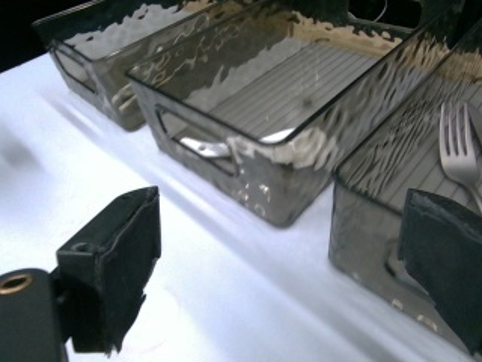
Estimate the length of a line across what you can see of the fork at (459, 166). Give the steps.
Physical span ~ 2.4 cm
Opposite edges: (445, 170), (477, 162)
Apparent span = sqrt((477 - 445)**2 + (170 - 162)**2) = 33 px
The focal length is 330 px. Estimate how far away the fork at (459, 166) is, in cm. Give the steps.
Distance from the camera = focal length * physical span / apparent span = 330 * 2.4 / 33 = 24.0 cm
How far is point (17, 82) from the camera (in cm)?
43.9
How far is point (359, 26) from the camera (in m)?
0.360
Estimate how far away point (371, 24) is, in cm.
35.1
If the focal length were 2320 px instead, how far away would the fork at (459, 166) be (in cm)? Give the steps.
Distance from the camera = focal length * physical span / apparent span = 2320 * 2.4 / 33 = 168.7 cm
